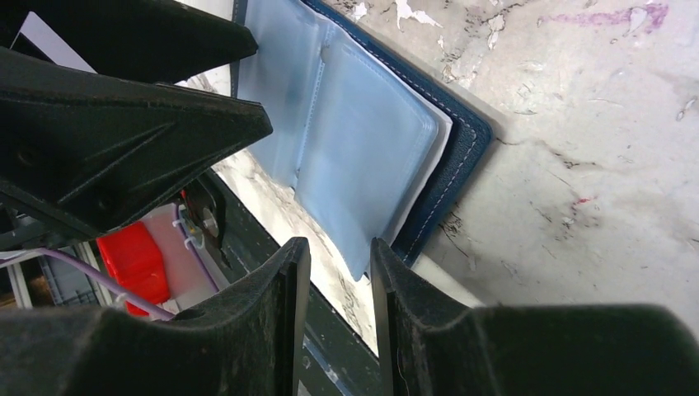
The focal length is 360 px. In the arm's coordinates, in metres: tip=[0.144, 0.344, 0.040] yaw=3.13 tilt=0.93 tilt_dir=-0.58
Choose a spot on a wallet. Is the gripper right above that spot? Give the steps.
Wallet: pixel (374, 146)
Spot straight below the gripper: (367, 232)
Error right in the picture ≈ 0.004 m
Error up in the picture ≈ 0.040 m
Picture right, in the arm's axes = (cos(yaw), sin(yaw)) = (cos(3.13), sin(3.13)) = (-1.000, 0.012)
Picture up, in the arm's axes = (-sin(yaw), cos(yaw)) = (-0.012, -1.000)
Move = error right × picture right + error up × picture up = 0.004 × (-1.000, 0.012) + 0.040 × (-0.012, -1.000) = (-0.004, -0.040) m
Target = tip + move = (0.144, 0.344) + (-0.004, -0.040) = (0.140, 0.304) m
Length of the move = √((-0.004)² + (-0.040)²) = 0.040 m
Lined up (within 0.02 m)? 0.040 ≥ 0.02, so no
